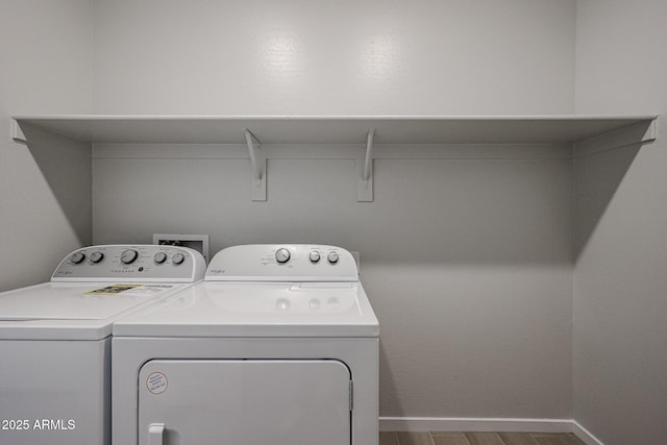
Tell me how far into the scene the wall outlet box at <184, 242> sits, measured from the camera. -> 1.82 m.
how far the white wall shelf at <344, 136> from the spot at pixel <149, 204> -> 0.92 m.
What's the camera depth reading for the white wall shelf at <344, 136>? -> 1.67 m.
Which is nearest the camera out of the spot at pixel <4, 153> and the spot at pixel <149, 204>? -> The spot at pixel <4, 153>.
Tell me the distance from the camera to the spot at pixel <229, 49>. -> 1.82 m.
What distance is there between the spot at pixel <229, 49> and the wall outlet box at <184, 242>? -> 0.87 m.
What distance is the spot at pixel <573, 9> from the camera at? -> 1.80 m.
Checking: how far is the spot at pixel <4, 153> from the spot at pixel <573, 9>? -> 2.31 m.
